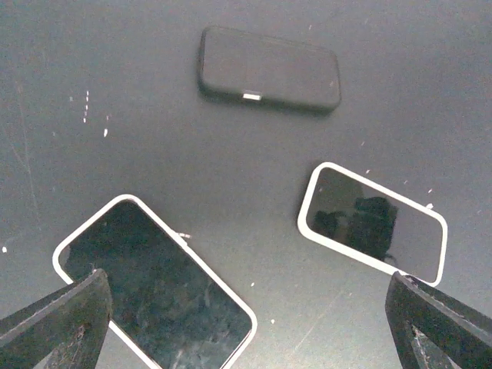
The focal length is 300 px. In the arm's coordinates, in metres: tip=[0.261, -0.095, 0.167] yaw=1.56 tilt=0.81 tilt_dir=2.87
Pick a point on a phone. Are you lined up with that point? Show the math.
Phone: pixel (180, 318)
Where the gripper would land, going straight down: (197, 290)
Offset right in the image: about -0.012 m
Offset up in the image: about -0.020 m
Image right, in the arm's axes = (cos(yaw), sin(yaw)) = (cos(1.56), sin(1.56)) = (0.011, 1.000)
Image up, in the arm's axes = (-sin(yaw), cos(yaw)) = (-1.000, 0.011)
Move = offset right * image right + offset up * image up = -0.012 * (0.011, 1.000) + (-0.020) * (-1.000, 0.011) = (0.020, -0.012) m
New position = tip + move = (0.261, -0.095) + (0.020, -0.012) = (0.281, -0.107) m
Length of the move = sqrt(0.020^2 + (-0.012)^2) = 0.023 m
Lined up (within 0.02 m)? 0.023 >= 0.02, so no
